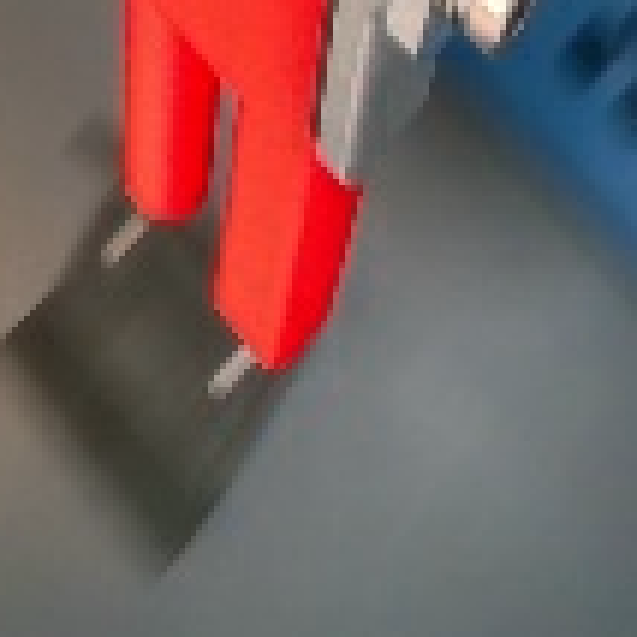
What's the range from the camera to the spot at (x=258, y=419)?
Estimated at 0.465 m.
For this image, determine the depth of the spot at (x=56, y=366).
0.462 m.
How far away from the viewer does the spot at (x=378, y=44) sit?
0.111 m from the camera.
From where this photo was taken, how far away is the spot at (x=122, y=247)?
It's 0.470 m away.
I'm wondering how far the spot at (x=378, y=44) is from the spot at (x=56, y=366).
My estimate is 0.381 m.
